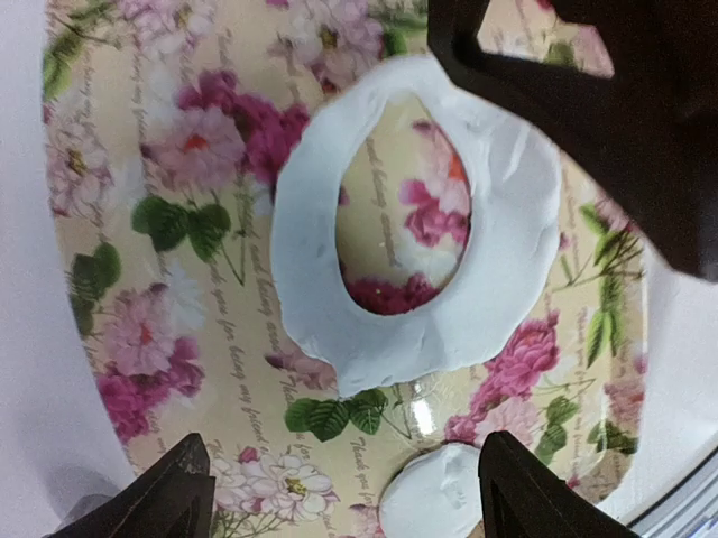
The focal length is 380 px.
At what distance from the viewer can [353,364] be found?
13.0 cm

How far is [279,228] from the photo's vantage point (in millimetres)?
122

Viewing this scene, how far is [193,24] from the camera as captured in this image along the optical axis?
0.12m

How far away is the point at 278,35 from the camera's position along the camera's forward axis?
0.12m

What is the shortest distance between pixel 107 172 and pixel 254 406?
102mm

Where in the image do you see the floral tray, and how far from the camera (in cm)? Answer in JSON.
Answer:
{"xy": [146, 169], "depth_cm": 12.0}

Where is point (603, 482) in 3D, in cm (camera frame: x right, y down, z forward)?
(12.6, 10.9, 13.9)

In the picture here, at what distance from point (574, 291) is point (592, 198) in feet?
0.13

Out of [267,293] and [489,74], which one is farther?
[267,293]

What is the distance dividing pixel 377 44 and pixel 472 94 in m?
0.06

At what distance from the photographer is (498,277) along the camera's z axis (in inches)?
5.04

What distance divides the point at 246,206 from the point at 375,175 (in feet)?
0.14

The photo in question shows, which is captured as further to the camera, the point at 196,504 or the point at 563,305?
the point at 563,305

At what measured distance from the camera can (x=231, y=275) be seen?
0.12m

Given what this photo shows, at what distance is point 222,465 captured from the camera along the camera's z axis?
0.13 meters

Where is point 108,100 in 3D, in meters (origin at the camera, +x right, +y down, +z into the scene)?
(-0.091, -0.061, 0.116)

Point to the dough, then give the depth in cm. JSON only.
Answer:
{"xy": [310, 224], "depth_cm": 12.3}

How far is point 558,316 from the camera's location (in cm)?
13.7
